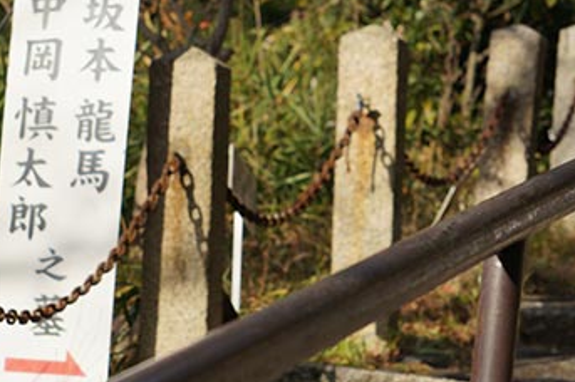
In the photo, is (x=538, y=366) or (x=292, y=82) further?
(x=292, y=82)

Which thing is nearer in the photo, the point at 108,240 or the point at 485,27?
the point at 108,240

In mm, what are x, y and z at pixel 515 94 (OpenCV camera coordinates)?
(898, -380, 6061)

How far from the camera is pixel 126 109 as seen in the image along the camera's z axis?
4129 mm

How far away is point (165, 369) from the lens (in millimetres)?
1111

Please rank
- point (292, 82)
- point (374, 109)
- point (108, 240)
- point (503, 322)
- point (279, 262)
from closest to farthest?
point (503, 322) < point (108, 240) < point (374, 109) < point (279, 262) < point (292, 82)

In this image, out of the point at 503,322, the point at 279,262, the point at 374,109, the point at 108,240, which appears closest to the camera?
the point at 503,322

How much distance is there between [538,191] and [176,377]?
0.75m

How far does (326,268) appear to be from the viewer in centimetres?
640

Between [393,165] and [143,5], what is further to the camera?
[143,5]

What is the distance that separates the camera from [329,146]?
23.9 feet

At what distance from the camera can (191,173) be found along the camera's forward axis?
4.28 m

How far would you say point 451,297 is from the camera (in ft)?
19.9

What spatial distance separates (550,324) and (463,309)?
13.4 inches

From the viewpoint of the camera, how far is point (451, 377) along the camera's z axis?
4.86 m

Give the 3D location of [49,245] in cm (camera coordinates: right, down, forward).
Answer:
(-63, 14, 409)

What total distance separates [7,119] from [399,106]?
59.9 inches

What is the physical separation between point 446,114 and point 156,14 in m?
1.72

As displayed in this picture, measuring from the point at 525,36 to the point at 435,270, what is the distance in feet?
15.4

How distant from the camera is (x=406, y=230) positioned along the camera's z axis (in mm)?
6852

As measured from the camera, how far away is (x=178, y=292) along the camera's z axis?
434 cm

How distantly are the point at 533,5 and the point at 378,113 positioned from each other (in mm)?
3386

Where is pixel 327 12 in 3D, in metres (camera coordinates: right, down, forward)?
(0.23, -1.02, 8.79)
